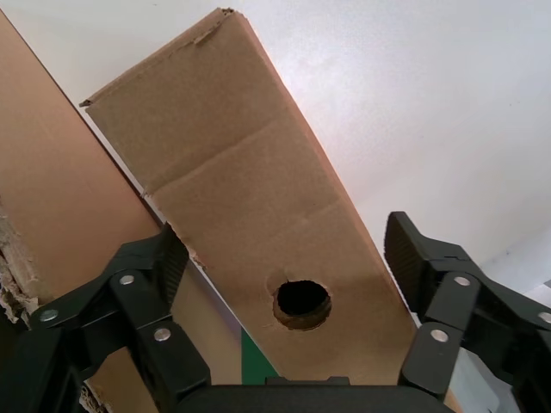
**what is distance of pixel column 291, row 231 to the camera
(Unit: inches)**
4.9

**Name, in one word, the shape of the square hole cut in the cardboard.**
Round

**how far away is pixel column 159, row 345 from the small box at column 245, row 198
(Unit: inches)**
2.1

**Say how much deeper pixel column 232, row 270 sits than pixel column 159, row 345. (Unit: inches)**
1.8

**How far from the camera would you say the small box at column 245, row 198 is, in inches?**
4.7

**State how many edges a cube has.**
12 edges

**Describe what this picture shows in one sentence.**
A black two-fingered gripper is positioned around a brown cardboard box with a hole in it, with more cardboard to the left and a pale surface behind.

